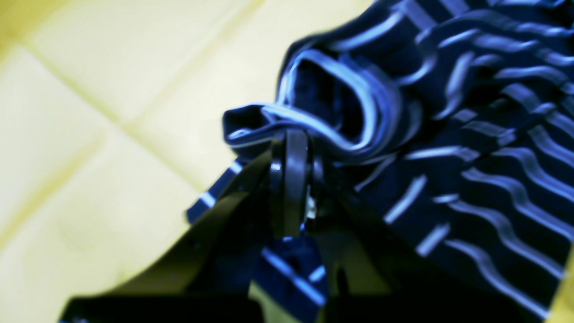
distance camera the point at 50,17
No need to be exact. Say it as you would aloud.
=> twenty-three centimetres
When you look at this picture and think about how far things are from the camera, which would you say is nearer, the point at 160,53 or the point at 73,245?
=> the point at 73,245
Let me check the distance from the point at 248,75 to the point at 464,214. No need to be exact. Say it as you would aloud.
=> nineteen centimetres
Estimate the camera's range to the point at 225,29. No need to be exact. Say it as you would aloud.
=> twenty-two centimetres
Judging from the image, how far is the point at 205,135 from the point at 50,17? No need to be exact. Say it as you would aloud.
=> twenty-two centimetres
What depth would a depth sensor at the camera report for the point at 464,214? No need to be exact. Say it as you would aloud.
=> fifteen centimetres
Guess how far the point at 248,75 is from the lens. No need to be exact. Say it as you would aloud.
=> twenty-one centimetres
